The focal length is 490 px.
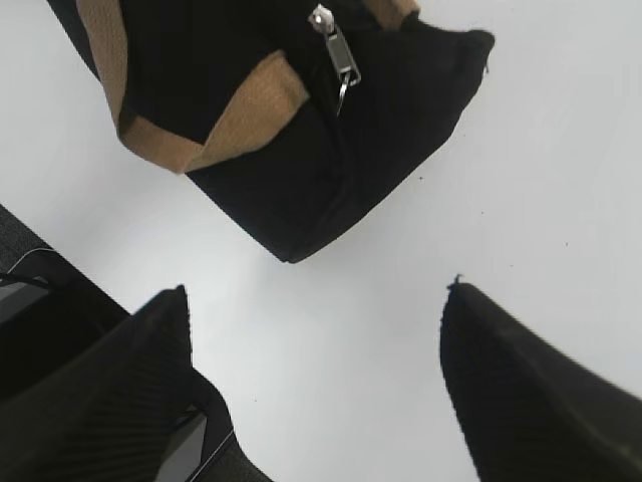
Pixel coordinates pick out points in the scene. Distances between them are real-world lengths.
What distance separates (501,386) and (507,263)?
302 millimetres

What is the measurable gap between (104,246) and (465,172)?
0.905 ft

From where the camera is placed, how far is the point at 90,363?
0.277 feet

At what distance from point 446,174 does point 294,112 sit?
199mm

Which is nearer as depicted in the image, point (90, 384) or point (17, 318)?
point (90, 384)

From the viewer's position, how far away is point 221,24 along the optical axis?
219 mm

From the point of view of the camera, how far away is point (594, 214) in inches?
14.84

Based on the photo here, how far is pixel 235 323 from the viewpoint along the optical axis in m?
0.36

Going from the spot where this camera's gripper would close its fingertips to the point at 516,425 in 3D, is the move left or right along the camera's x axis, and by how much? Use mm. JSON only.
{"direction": "right", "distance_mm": 34}

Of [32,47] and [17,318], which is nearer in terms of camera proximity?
[32,47]

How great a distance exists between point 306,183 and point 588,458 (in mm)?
178

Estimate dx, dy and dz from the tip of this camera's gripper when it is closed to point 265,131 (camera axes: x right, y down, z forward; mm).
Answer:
(-25, -66, 97)

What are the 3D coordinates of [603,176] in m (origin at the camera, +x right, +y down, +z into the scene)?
(0.214, -0.036, 0.379)

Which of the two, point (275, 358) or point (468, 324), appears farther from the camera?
point (275, 358)

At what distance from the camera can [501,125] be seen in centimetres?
38.0

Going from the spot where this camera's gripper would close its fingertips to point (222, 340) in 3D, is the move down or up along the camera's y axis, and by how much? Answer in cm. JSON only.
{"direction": "down", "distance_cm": 6.1}

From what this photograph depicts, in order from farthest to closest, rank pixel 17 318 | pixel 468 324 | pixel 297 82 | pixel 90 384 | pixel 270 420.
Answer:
pixel 17 318
pixel 270 420
pixel 297 82
pixel 468 324
pixel 90 384

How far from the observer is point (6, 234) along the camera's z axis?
1.00m

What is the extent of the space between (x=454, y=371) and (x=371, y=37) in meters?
0.14

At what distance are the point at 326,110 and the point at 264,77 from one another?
0.03m

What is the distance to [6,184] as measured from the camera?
36.7 centimetres

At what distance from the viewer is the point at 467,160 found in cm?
37.7

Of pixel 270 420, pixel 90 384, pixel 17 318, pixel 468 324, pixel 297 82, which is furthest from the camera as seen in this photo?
pixel 17 318

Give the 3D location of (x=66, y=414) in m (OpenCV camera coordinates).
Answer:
(-0.036, 0.027, 0.070)

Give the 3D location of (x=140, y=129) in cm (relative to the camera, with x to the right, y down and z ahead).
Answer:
(-11.4, -5.9, 30.9)

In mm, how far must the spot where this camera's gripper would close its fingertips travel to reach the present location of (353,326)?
250

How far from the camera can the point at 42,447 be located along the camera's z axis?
0.06 metres
